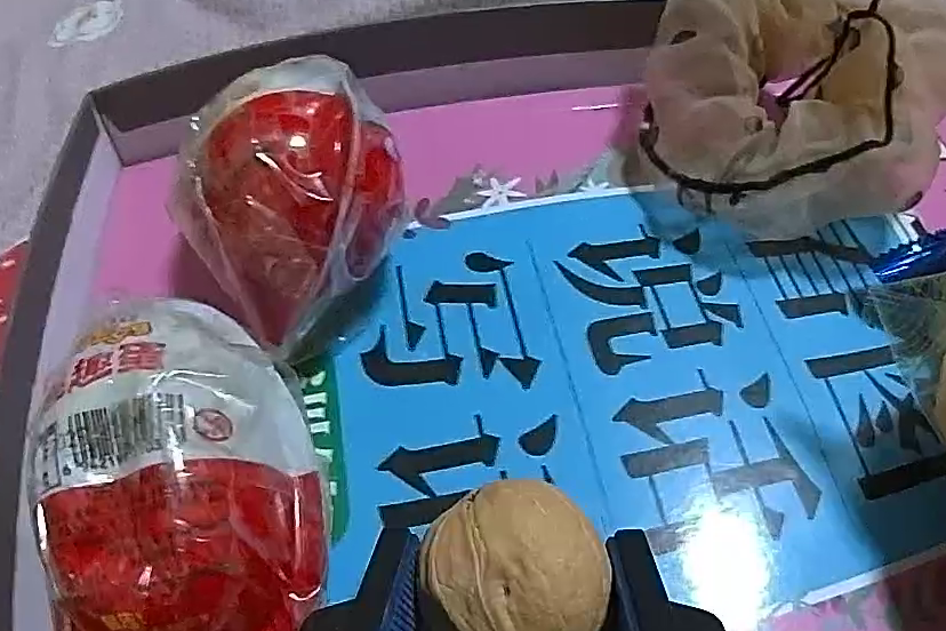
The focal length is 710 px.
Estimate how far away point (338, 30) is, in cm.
18.3
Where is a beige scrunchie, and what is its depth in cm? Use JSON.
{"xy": [794, 100], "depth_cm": 16.8}
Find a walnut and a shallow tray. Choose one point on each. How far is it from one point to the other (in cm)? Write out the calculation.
Walnut: at (516, 582), depth ~ 10.2 cm
Shallow tray: at (29, 317), depth ~ 13.5 cm
Offset in the image plane ~ 12.1 cm
Depth offset = 13.5 - 10.2 = 3.3 cm
Straight-line distance = sqrt(offset in the image plane**2 + depth offset**2) = sqrt(12.1**2 + 3.3**2) = 12.5 cm
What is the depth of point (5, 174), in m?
0.192
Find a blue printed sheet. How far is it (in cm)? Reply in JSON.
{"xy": [646, 385], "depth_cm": 15.4}
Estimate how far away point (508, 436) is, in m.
0.148
